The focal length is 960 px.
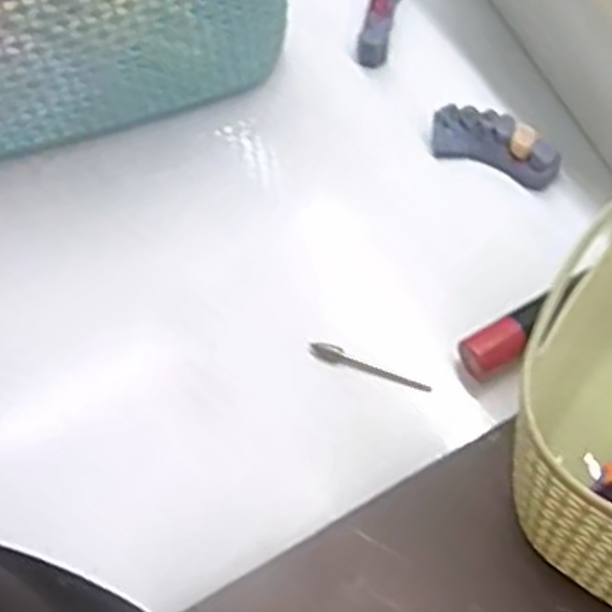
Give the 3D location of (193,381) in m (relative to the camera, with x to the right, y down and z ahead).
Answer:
(-0.039, 0.027, 0.338)

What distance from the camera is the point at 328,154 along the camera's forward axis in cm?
39.1

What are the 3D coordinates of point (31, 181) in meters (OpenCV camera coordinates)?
(-0.107, -0.047, 0.393)

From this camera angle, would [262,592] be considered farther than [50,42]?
No

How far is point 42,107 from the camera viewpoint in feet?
1.21

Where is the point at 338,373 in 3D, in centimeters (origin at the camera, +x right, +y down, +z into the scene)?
(1.2, 2.4, 33.6)

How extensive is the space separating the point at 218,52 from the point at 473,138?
102mm

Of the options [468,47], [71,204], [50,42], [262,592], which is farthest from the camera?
[468,47]

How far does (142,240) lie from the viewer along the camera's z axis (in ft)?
1.22

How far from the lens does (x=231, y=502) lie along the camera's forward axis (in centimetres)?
31.1

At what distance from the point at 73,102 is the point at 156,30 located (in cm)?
4.3

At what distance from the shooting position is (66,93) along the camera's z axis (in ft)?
1.21

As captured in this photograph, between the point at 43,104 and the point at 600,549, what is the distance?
9.99 inches

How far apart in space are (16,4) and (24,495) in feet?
0.52

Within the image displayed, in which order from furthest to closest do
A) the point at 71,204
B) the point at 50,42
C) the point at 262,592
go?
the point at 71,204, the point at 50,42, the point at 262,592

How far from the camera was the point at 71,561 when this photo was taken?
1.005 ft

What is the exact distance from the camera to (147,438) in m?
0.33

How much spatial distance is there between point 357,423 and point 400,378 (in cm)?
2.5

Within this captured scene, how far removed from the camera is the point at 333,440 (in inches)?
12.58

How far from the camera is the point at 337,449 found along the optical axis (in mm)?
317

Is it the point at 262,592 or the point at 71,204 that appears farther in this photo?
the point at 71,204

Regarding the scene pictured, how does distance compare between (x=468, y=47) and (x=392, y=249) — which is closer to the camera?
(x=392, y=249)

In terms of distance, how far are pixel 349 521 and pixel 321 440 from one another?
0.03 m
